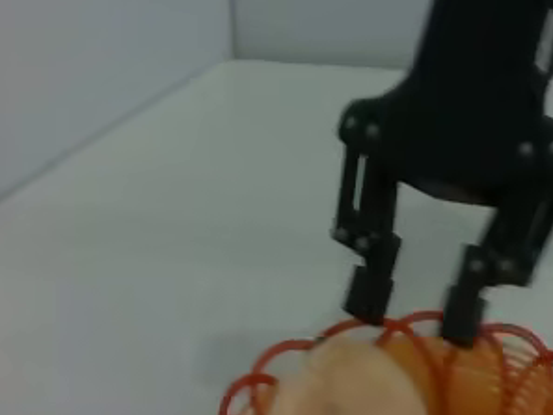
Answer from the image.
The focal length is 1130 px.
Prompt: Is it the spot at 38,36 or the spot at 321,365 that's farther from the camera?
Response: spot at 38,36

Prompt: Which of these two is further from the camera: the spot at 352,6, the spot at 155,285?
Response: spot at 352,6

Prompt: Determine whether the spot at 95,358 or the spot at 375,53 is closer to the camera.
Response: spot at 95,358

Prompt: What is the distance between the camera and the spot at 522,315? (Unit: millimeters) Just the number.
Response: 556

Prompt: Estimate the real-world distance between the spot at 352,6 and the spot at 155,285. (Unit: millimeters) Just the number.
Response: 436

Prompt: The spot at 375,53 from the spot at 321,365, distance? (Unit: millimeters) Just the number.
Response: 600

